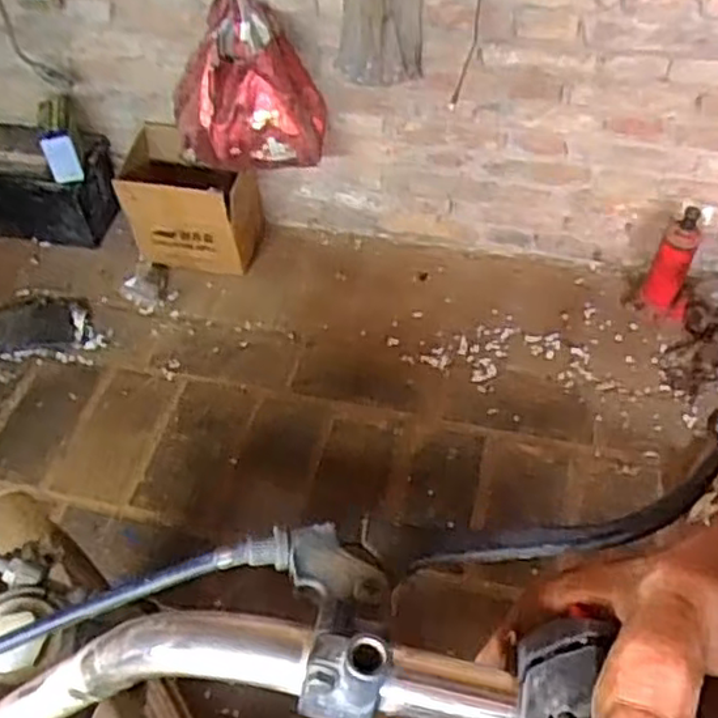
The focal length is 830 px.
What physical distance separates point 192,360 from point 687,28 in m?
1.170

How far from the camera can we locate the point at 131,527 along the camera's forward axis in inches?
57.91

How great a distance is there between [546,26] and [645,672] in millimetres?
1491

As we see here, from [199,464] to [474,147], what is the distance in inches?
34.28

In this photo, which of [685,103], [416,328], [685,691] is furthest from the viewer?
[416,328]

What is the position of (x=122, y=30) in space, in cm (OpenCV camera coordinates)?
(-49.3, -68.4, 171.8)

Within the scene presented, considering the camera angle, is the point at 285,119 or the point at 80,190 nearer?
the point at 285,119

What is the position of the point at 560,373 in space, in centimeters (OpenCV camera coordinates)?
(42.2, 3.0, 172.9)

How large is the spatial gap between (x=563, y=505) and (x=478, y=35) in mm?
894

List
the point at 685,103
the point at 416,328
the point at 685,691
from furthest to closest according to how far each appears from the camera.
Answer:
the point at 416,328
the point at 685,103
the point at 685,691

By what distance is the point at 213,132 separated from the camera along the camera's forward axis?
1674 mm

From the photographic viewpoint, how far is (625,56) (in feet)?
5.084

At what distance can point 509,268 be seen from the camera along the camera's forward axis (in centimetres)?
197.1

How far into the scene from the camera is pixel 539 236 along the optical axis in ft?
6.320

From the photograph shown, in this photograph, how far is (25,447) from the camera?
1.695 m

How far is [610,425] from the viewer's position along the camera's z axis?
1.626 m

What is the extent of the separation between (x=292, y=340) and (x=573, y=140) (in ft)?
2.374

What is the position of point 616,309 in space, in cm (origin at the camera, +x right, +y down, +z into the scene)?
(59.1, -11.4, 188.5)

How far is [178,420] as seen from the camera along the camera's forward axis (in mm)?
1666

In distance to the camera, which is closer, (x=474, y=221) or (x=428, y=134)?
(x=428, y=134)

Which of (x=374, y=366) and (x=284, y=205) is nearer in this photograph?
(x=374, y=366)

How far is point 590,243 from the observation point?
1.926m

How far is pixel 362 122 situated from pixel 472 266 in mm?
448
